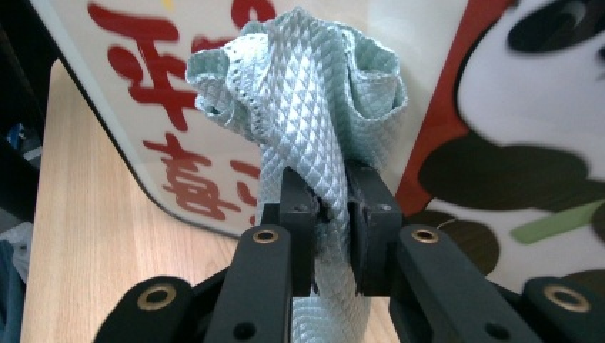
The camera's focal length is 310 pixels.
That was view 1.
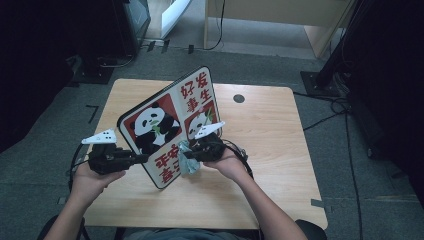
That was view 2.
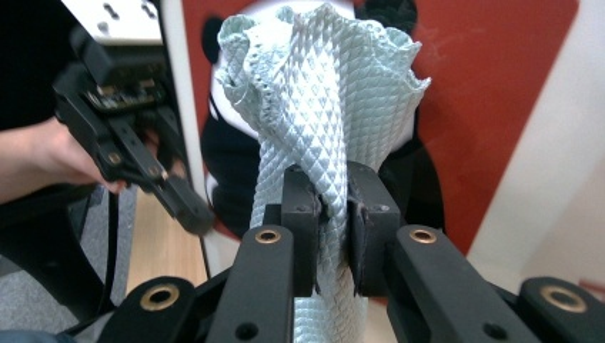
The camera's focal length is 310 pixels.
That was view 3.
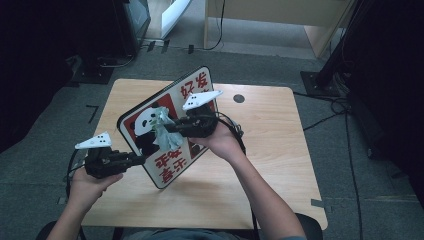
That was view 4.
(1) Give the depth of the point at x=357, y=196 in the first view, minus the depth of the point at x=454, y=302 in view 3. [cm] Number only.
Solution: 2.9
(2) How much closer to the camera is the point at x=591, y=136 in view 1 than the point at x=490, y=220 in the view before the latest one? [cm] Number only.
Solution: 3.7
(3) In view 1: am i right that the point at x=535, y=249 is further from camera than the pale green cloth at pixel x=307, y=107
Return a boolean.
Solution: True
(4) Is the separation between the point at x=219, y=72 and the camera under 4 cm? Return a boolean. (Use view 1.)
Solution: False
